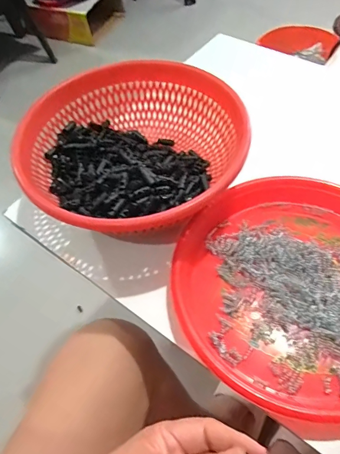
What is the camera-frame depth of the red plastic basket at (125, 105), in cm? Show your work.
Opposite edges: (10, 149), (249, 149)
Actual size parallel to the image plane: about 28.7 cm
Size in pixels = 249 - 10 = 239 px
Focal length: about 360 px
Distance = focal length * actual size / size in pixels = 360 * 28.7 / 239 = 43.2 cm
